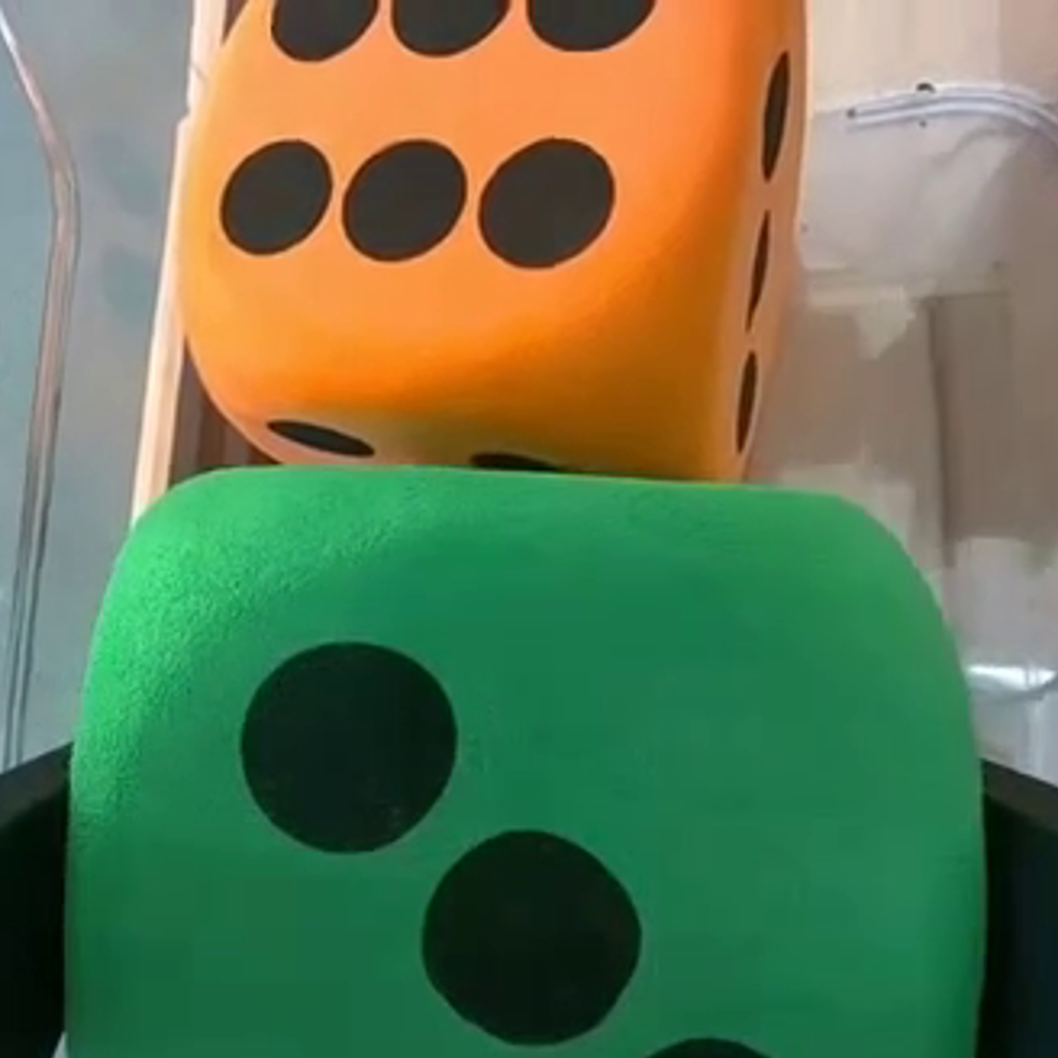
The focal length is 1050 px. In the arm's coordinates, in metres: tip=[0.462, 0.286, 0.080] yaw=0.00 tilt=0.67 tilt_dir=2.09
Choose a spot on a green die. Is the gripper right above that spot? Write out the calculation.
Green die: pixel (524, 785)
Where the gripper would land: (505, 772)
Offset right in the image: about 0.009 m
Offset up in the image: about -0.002 m
Image right, in the arm's axes = (cos(yaw), sin(yaw)) = (cos(0.00), sin(0.00)) = (1.000, 0.000)
Image up, in the arm's axes = (-sin(yaw), cos(yaw)) = (0.000, 1.000)
Move = offset right * image right + offset up * image up = 0.009 * (1.000, 0.000) + (-0.002) * (0.000, 1.000) = (0.009, -0.002) m
Goal = tip + move = (0.462, 0.286) + (0.009, -0.002) = (0.471, 0.284) m
Length of the move = sqrt(0.009^2 + (-0.002)^2) = 0.009 m
Lined up (within 0.02 m)? 0.009 < 0.02, so yes
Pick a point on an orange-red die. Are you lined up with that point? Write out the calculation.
Orange-red die: pixel (498, 172)
Where the gripper would land: (505, 772)
Offset right in the image: about 0.000 m
Offset up in the image: about 0.073 m
Image right, in the arm's axes = (cos(yaw), sin(yaw)) = (cos(0.00), sin(0.00)) = (1.000, 0.000)
Image up, in the arm's axes = (-sin(yaw), cos(yaw)) = (0.000, 1.000)
Move = offset right * image right + offset up * image up = 0.000 * (1.000, 0.000) + 0.073 * (0.000, 1.000) = (0.000, 0.073) m
Goal = tip + move = (0.462, 0.286) + (0.000, 0.073) = (0.462, 0.359) m
Length of the move = sqrt(0.000^2 + 0.073^2) = 0.073 m
Lined up (within 0.02 m)? 0.073 >= 0.02, so no
